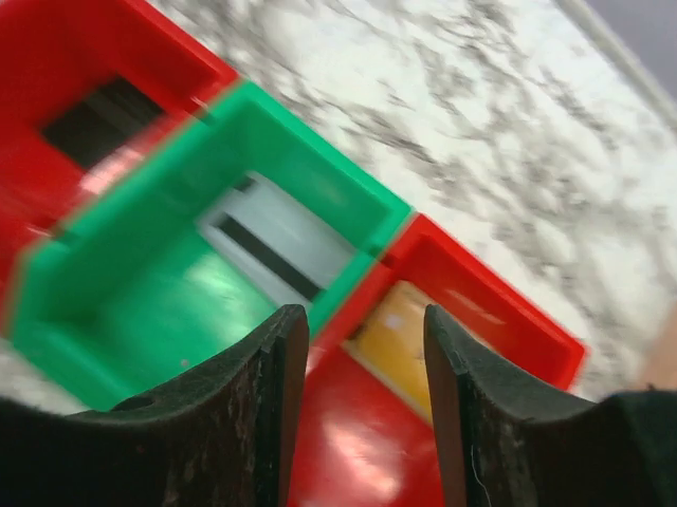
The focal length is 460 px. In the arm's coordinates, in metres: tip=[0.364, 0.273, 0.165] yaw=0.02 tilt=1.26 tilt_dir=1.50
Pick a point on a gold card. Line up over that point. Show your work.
Gold card: at (395, 340)
Where the gripper would land: (332, 350)
Gap right in the picture ≈ 0.047 m
Gap up in the picture ≈ 0.018 m
Picture right, in the arm's axes = (cos(yaw), sin(yaw)) = (cos(0.02), sin(0.02)) = (1.000, 0.020)
Picture up, in the arm's axes = (-sin(yaw), cos(yaw)) = (-0.020, 1.000)
Move = gap right · picture right + gap up · picture up = 0.047 · (1.000, 0.020) + 0.018 · (-0.020, 1.000) = (0.047, 0.019) m
New position = tip + move = (0.364, 0.273) + (0.047, 0.019) = (0.411, 0.292) m
Distance to move = √(0.047² + 0.019²) = 0.051 m
Lined up to begin with (within 0.02 m)? 0.051 ≥ 0.02, so no
